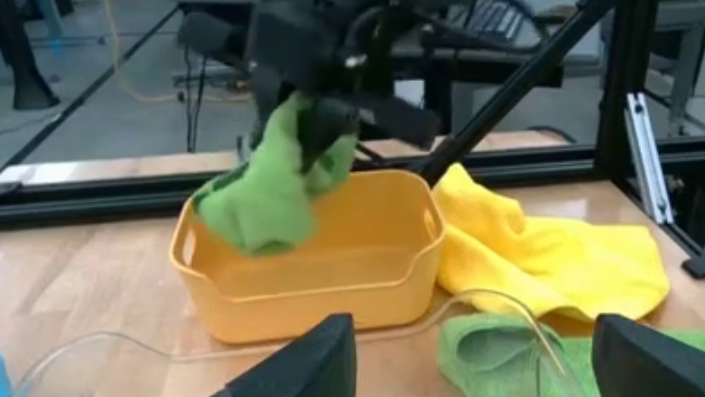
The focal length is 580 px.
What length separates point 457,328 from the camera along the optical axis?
1.188 feet

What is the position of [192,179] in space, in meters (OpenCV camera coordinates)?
(-0.180, -0.020, 0.693)

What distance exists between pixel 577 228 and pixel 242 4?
78.0 centimetres

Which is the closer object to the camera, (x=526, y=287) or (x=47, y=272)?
(x=526, y=287)

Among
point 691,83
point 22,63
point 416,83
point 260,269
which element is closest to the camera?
point 260,269

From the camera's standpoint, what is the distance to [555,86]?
3.192ft

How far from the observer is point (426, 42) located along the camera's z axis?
101.2cm

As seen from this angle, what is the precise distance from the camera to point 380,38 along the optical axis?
35.9 centimetres

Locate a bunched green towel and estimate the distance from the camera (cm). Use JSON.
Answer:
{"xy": [269, 192], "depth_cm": 41.7}

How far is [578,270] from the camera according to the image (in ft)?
1.551

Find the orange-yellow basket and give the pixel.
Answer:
[317,288]

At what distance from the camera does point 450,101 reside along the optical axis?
3.386 ft

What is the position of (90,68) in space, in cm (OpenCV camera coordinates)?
(-181.5, -89.5, 440.2)

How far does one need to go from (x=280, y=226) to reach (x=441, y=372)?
0.522 feet

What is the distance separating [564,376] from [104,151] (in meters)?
3.062

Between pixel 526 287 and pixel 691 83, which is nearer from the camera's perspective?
pixel 526 287

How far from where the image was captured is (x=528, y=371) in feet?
1.106

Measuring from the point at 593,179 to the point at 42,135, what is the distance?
3.255 m

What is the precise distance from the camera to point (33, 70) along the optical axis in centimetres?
376.1
